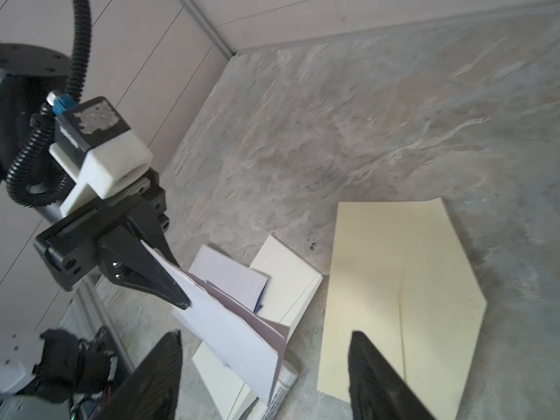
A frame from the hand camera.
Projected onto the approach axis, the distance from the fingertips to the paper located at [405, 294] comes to 6.6 in.
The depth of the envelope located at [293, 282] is 15.8 in.
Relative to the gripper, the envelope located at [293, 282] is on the right.
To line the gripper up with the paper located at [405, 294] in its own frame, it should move 6.6 in right and 6.0 in down.
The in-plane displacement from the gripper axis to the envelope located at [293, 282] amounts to 2.1 in right and 8.1 in down.
